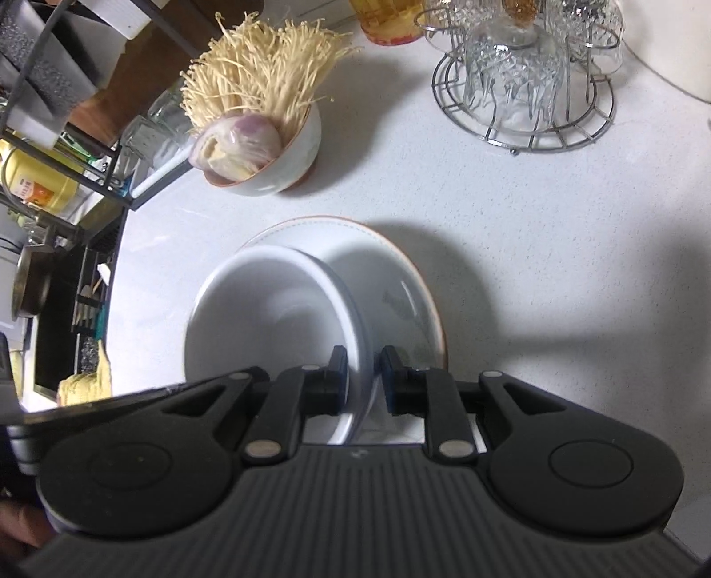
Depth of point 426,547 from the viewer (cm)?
Roughly 3.3 cm.

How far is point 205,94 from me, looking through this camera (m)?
0.239 m from the camera.

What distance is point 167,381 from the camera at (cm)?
I'd say 29.8 cm.

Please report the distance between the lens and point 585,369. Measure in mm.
162 mm from the camera.

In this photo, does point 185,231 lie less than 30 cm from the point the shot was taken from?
No.

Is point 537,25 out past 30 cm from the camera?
No.

